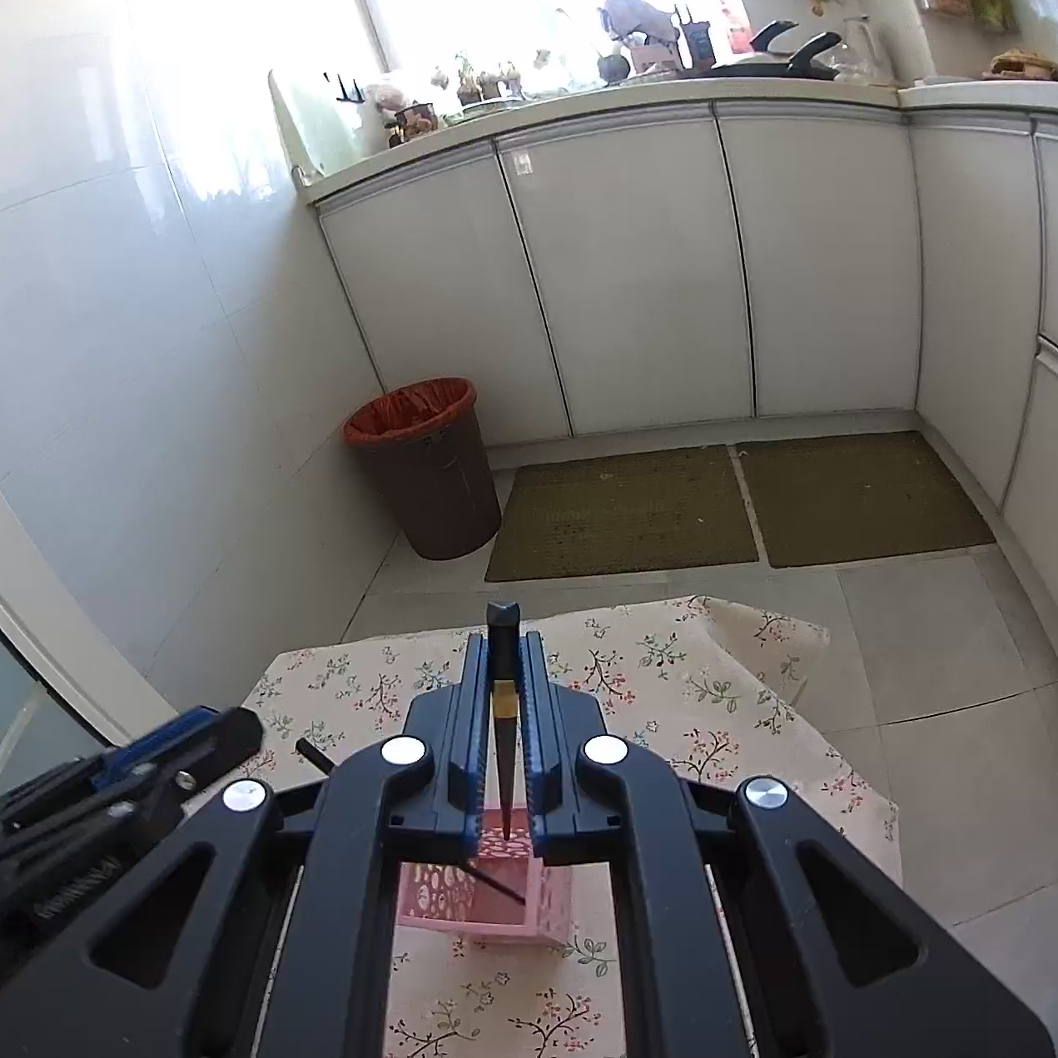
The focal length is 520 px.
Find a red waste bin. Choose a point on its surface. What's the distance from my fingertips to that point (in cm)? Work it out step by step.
Where the fingertips would meet: pixel (509, 668), depth ≈ 12.9 cm
Red waste bin: pixel (419, 435), depth ≈ 85.2 cm
Ahead = object depth - fingertip depth = 85.2 - 12.9 = 72.3 cm
Right of the fingertips ≈ -14.6 cm
Down from the fingertips ≈ -18.9 cm
Distance = sqrt(ahead^2 + right^2 + down^2) = sqrt(72.3^2 + (-14.6)^2 + (-18.9)^2) = 76.1 cm
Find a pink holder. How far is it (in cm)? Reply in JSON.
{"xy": [437, 898], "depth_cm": 23.8}
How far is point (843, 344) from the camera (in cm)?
82.5
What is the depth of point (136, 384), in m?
0.53
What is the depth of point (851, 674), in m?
0.58
